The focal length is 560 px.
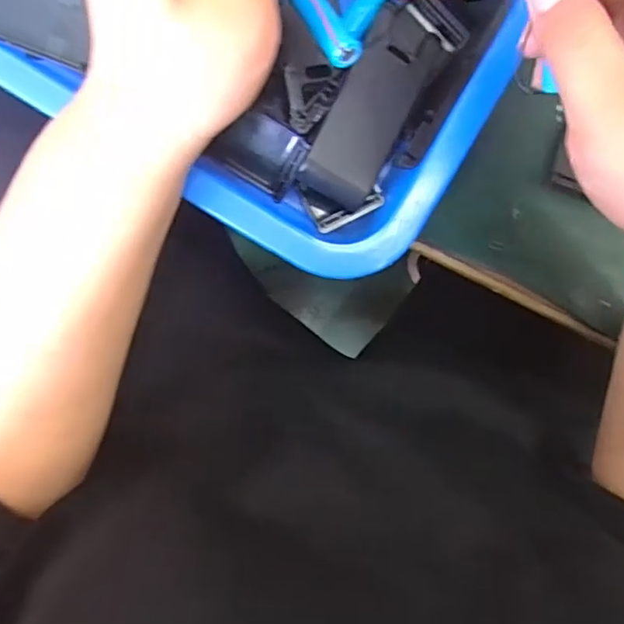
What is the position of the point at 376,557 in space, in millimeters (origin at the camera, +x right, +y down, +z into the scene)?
(30, 112, 257)

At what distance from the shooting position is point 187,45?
19.6 cm

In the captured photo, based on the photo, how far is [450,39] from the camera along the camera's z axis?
299mm

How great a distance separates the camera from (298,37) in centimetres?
28.6

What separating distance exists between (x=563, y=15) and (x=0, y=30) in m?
0.25

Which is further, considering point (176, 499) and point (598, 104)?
point (176, 499)

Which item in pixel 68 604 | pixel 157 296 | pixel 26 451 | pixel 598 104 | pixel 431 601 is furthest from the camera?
pixel 157 296

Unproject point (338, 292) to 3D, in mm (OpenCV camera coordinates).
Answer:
(49, -36, 1029)

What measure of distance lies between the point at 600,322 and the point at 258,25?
9.62 inches

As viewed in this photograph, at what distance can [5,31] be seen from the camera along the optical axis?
0.28 m

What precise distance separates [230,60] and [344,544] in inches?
8.34

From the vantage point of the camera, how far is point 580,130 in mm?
196

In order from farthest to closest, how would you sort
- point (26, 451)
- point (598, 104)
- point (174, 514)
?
point (26, 451) → point (174, 514) → point (598, 104)

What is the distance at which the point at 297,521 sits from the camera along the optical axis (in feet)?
0.90

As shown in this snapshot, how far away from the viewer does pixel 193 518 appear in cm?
26.0

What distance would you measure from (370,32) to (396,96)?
0.113ft

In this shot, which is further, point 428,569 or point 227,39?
point 428,569

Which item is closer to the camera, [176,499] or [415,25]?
[176,499]

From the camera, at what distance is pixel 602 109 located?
189mm

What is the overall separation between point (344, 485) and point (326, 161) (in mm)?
170

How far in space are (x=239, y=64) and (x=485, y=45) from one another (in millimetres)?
141

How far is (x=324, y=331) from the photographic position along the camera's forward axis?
106.8cm

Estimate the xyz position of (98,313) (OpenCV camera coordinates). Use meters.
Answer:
(-0.099, 0.000, 0.266)
